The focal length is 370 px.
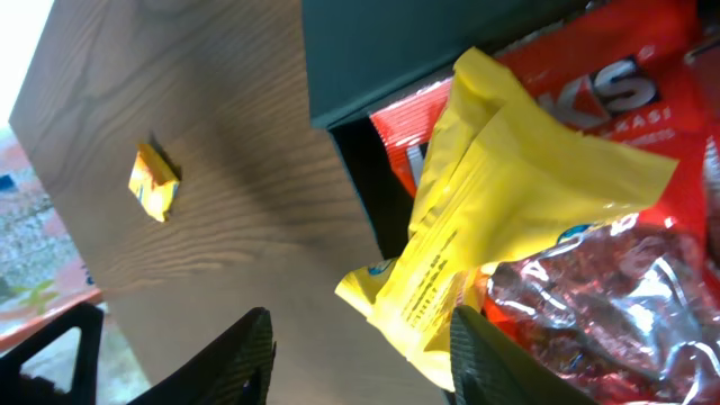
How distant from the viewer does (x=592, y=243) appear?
131mm

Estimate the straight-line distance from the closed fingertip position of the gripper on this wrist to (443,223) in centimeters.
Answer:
5.1

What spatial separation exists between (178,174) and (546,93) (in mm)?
372

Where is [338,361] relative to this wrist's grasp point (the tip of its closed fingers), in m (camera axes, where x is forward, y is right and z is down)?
(0.253, -0.018, 0.119)

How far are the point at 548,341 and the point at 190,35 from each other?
13.31 inches

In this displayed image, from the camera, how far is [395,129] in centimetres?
15.5

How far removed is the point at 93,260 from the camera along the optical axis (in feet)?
2.114

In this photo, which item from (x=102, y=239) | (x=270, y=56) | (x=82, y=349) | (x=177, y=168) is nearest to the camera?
(x=82, y=349)

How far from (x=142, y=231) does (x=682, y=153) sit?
0.548 m

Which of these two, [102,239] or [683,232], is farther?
[102,239]

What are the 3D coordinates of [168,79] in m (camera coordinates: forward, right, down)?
(0.347, -0.180, -0.116)

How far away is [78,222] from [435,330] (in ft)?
2.290

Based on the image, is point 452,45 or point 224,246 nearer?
point 452,45

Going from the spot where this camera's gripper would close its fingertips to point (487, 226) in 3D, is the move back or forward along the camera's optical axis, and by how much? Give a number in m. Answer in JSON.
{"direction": "forward", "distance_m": 0.023}

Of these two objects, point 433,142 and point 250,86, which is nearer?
point 433,142

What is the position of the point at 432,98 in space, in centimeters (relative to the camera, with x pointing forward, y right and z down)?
(14.3, 3.0, -4.0)

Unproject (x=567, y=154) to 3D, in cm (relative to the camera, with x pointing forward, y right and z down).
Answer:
(10.7, 6.2, -1.3)

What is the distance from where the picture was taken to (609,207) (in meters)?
0.101

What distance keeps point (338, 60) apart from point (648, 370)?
0.555 feet

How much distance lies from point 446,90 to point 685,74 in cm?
7.1

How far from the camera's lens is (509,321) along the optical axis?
162 millimetres

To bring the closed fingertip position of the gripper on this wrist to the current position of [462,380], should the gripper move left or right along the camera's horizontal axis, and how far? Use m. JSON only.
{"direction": "right", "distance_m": 0.025}

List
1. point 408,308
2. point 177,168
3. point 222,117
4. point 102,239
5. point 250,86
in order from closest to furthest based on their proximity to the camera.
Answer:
point 408,308 < point 250,86 < point 222,117 < point 177,168 < point 102,239

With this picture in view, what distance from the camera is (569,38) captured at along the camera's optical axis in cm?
12.1

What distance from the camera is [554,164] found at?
10.6 centimetres

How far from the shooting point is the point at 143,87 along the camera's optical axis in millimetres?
374

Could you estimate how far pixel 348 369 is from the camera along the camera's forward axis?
34.4 centimetres
